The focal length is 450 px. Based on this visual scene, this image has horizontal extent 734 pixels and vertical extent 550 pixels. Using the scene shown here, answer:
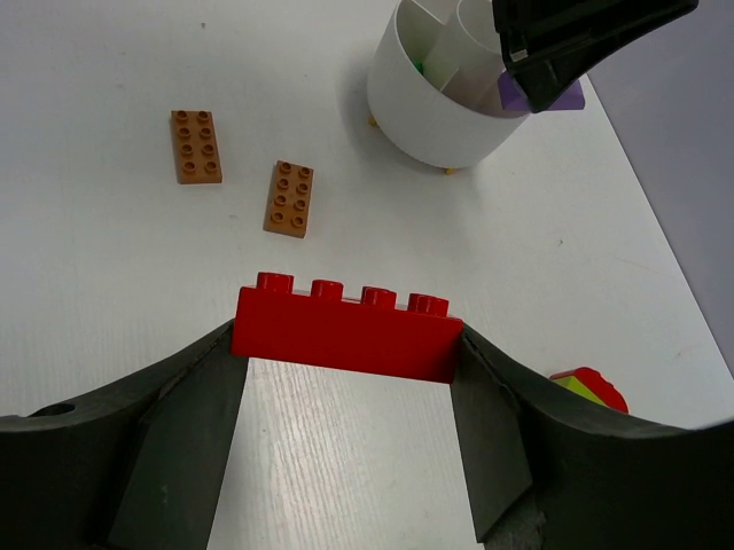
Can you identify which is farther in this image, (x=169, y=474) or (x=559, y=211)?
(x=559, y=211)

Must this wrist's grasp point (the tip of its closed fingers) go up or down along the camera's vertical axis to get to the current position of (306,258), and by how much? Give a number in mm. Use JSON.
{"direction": "up", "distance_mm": 35}

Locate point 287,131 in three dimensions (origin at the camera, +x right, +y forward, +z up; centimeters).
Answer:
(-7.2, 40.1, 13.5)

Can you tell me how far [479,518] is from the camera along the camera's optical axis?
0.351ft

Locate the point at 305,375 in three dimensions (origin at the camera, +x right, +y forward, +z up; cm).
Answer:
(-4.5, 32.9, -6.9)

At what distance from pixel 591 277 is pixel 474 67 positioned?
247mm

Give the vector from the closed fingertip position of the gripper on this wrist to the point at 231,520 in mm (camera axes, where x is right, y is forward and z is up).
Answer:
(-79, 130, -134)

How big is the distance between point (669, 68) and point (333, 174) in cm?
42.2

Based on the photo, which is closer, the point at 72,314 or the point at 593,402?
the point at 593,402

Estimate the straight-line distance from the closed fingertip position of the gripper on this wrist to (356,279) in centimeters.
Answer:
22.3

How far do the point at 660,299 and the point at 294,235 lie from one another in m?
0.407

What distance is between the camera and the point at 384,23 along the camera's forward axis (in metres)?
0.500

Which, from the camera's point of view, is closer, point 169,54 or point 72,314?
point 72,314

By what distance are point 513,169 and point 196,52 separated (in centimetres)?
33.4

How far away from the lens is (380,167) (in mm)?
422

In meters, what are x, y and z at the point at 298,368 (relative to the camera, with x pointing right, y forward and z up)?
(-0.050, 0.329, -0.064)

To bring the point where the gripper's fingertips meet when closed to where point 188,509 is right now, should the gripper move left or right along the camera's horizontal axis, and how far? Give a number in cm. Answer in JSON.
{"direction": "left", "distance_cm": 3.3}

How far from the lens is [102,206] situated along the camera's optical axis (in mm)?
322

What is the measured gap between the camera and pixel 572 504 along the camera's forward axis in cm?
6.2

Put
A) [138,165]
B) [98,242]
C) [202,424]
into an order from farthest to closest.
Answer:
[138,165] > [98,242] > [202,424]

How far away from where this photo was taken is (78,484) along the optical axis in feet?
0.200

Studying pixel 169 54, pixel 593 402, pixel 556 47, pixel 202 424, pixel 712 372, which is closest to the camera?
pixel 593 402

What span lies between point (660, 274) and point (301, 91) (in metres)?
0.440

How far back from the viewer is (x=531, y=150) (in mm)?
507

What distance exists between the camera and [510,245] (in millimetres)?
445

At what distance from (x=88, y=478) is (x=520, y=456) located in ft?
0.226

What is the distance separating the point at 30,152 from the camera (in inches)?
12.52
